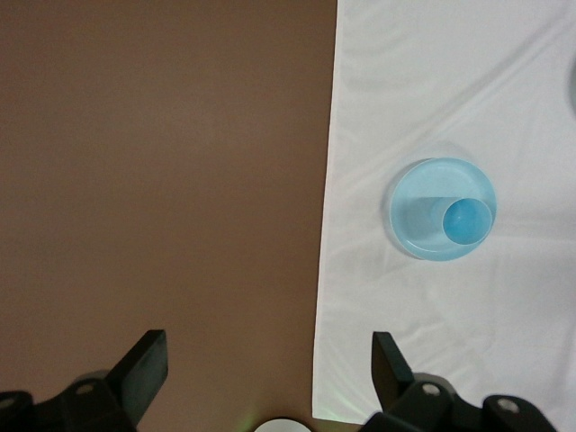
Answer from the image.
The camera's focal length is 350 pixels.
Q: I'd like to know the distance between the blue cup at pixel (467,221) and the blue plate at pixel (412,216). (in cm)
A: 8.9 centimeters
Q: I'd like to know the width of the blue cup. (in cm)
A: 7.5 centimeters
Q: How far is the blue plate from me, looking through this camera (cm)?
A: 62.3 centimeters
